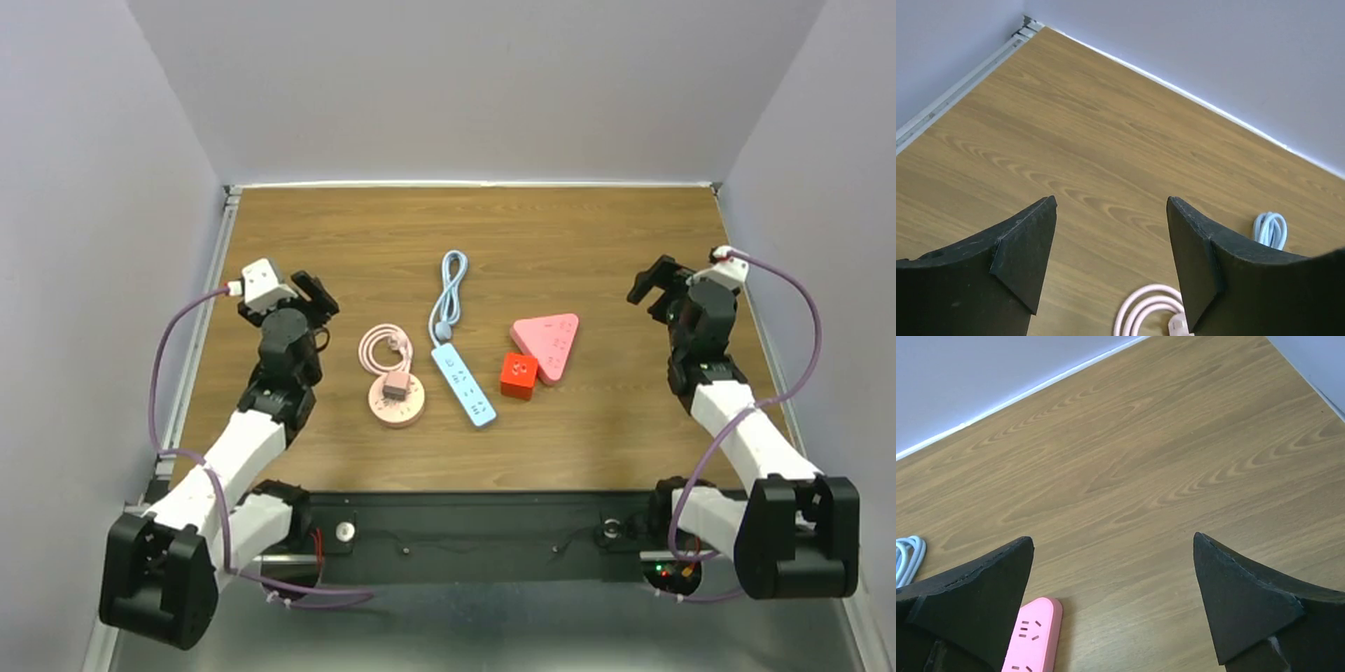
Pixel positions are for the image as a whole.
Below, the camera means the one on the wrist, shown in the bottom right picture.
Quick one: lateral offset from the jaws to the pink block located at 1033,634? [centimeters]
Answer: Left 8.4 centimeters
